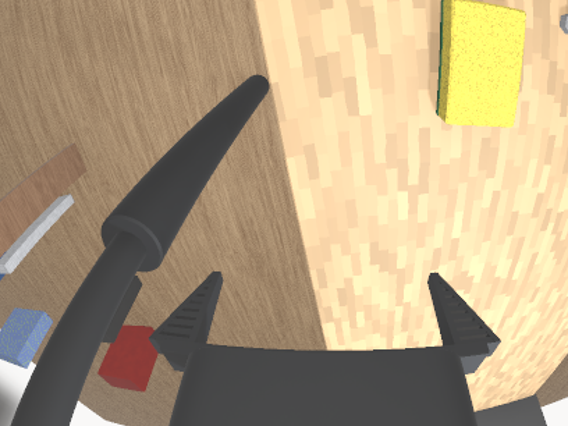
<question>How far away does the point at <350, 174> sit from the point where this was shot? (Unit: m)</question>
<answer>The point at <350, 174> lies at roughly 0.305 m from the camera.</answer>
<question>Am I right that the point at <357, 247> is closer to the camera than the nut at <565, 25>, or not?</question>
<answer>No</answer>
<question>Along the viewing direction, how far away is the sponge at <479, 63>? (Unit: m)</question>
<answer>Seen from the camera, the sponge at <479, 63> lies at a depth of 0.202 m.</answer>
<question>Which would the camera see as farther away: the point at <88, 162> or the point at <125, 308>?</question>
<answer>Of the point at <88, 162> and the point at <125, 308>, the camera is farther from the point at <125, 308>.</answer>
